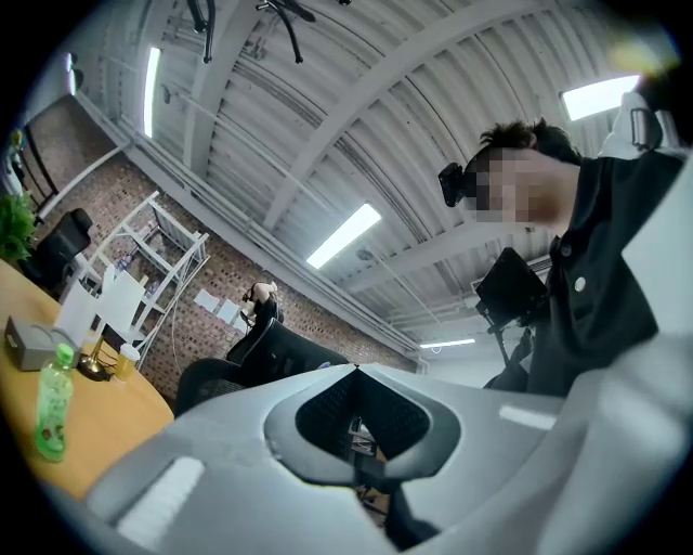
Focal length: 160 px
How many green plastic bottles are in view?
One
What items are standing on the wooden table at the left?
A green bottle, a cup, a lamp-like object with a brass-coloured base, and a grey box
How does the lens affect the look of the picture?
Strong fisheye distortion, with dark rounded corners
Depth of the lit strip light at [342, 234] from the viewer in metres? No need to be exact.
1.6m
